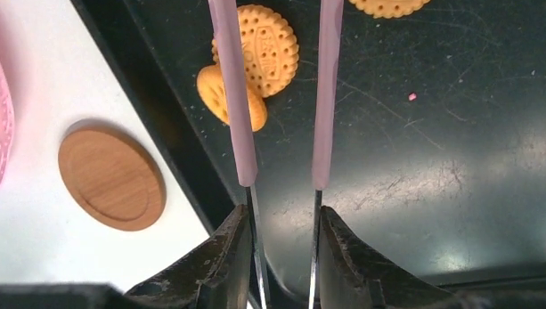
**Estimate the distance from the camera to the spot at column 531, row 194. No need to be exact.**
205mm

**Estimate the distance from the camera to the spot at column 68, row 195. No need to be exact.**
323mm

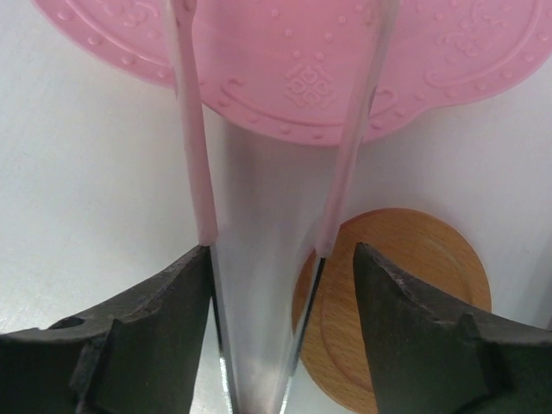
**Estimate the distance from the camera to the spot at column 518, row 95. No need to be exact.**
173mm

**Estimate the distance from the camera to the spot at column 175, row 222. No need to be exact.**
152mm

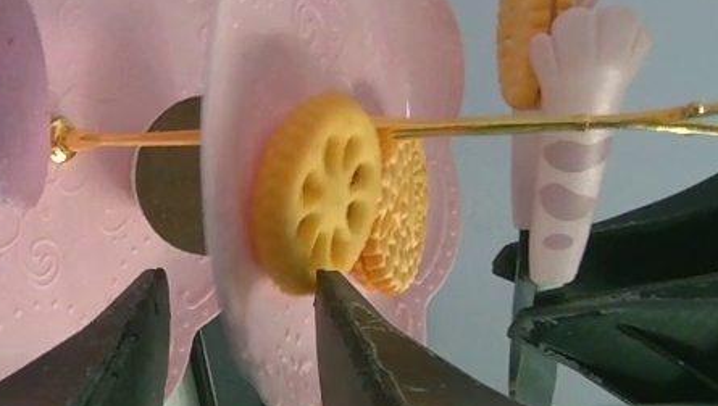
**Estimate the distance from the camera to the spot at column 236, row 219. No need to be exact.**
124mm

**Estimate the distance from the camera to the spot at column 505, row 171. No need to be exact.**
893mm

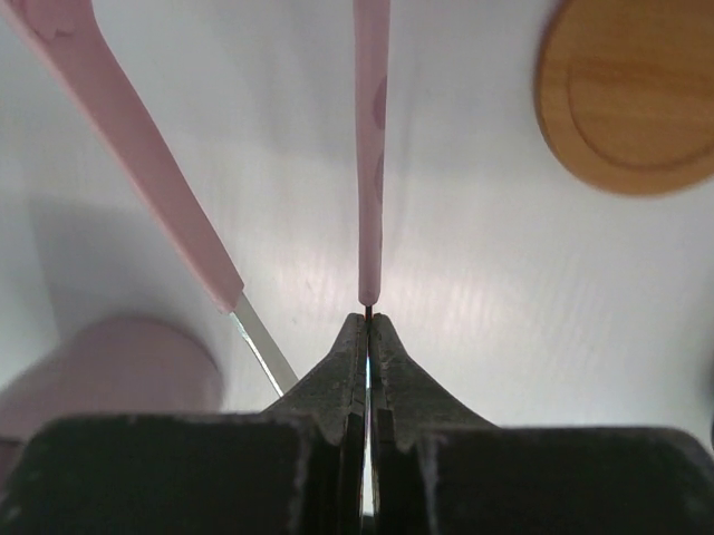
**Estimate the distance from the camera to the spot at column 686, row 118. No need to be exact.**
170mm

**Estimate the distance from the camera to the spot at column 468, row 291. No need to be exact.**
212mm

